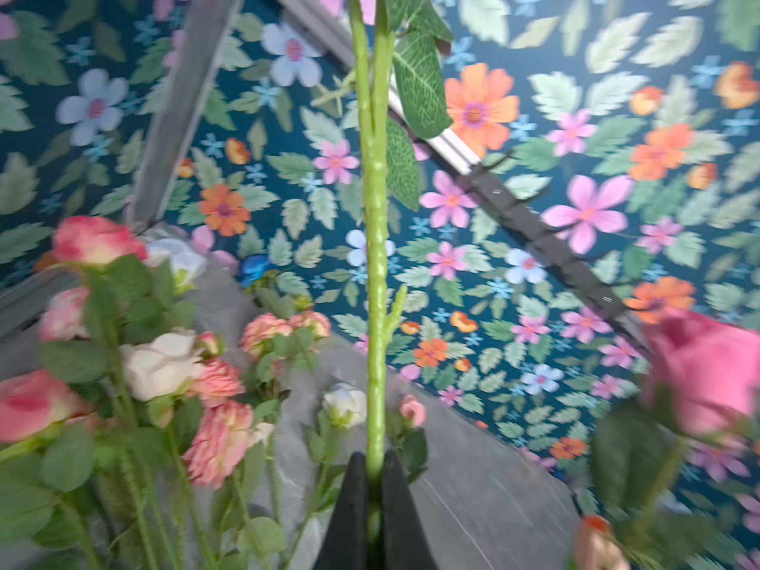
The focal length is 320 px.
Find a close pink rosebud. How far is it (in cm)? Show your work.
Pixel: (61, 325)
Endpoints: (64, 291), (64, 340)
Size in the image = 340 - 291 = 49 px
Physical size ~ 4.4 cm
Distance = focal length * physical size / size in the image = 320 * 4.4 / 49 = 28.7 cm
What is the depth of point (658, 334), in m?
0.167
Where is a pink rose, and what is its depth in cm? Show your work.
Pixel: (90, 240)
Endpoints: (99, 265), (101, 217)
Size in the image = sqrt((101 - 99)**2 + (265 - 217)**2) = 48 px
Physical size ~ 4.9 cm
Distance = focal length * physical size / size in the image = 320 * 4.9 / 48 = 32.7 cm
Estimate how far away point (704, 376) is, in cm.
14.5
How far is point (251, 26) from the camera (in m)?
0.442
